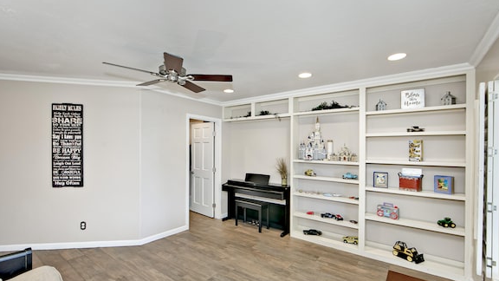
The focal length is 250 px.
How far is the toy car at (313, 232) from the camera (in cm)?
418.8
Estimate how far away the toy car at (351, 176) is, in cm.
376.4
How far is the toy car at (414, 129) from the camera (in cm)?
321.5
